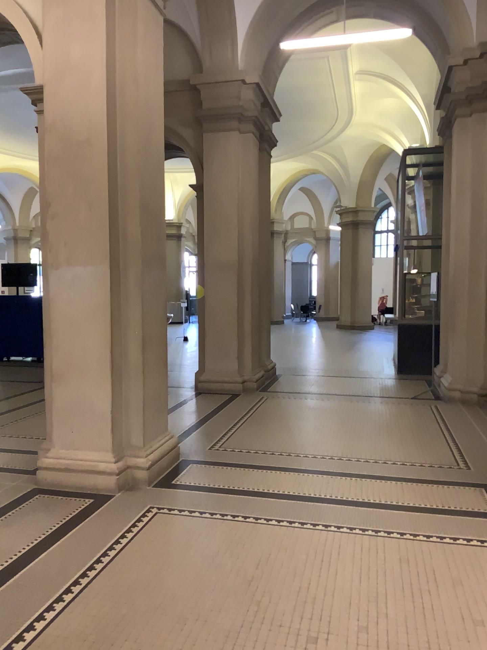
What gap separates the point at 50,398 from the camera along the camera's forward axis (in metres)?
4.36

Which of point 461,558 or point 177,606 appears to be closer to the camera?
point 177,606

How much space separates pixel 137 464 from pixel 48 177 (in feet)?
7.79

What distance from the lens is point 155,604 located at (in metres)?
2.67

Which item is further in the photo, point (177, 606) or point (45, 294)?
point (45, 294)

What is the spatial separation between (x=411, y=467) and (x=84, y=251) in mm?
3270

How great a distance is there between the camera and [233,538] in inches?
134

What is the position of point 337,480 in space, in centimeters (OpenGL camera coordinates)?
(78, -133, -443)

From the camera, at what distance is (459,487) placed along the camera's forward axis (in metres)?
4.26

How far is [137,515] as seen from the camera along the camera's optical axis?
373 cm

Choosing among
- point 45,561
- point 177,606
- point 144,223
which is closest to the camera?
point 177,606

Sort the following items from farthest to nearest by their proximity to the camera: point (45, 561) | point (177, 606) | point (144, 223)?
point (144, 223) → point (45, 561) → point (177, 606)

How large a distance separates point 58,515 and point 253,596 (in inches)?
66.0

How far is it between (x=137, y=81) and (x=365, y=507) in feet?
12.0

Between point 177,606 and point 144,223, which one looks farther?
point 144,223

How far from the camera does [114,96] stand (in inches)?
166

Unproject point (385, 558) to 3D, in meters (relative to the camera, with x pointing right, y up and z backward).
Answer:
(0.83, -1.40, -3.13)

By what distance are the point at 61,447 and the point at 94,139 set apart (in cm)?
244

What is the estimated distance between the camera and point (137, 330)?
14.2 feet

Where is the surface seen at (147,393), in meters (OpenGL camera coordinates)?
(-0.78, -0.62, -4.42)

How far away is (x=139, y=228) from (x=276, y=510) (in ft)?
7.76

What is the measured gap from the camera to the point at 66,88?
13.6 feet

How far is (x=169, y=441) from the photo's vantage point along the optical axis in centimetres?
468
